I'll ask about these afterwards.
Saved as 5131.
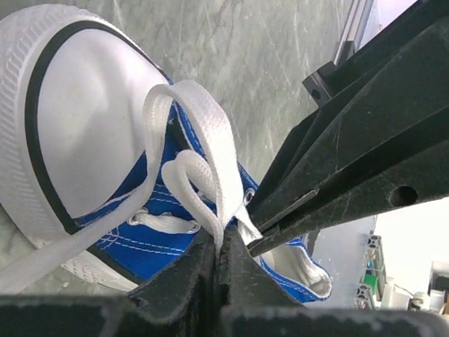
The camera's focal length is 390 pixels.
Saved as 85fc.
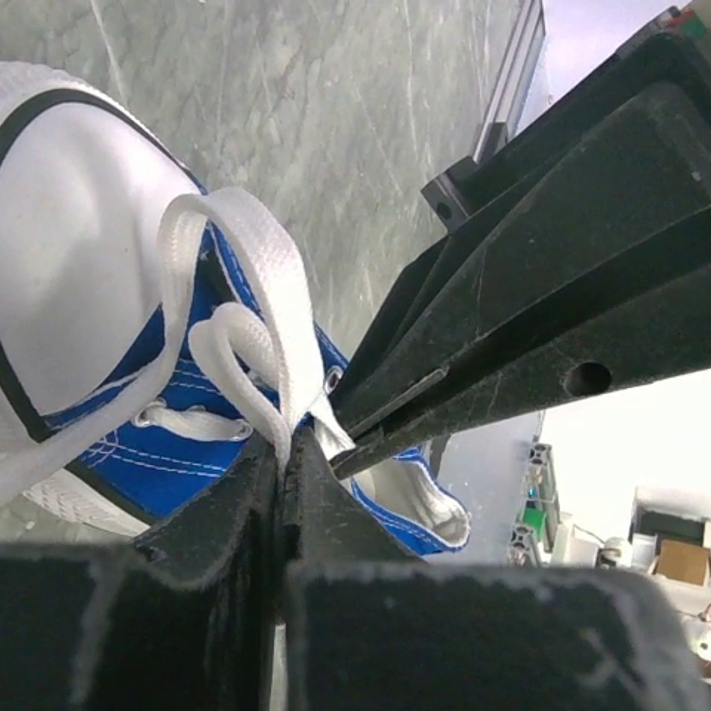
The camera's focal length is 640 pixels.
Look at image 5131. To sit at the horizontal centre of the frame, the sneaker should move right.
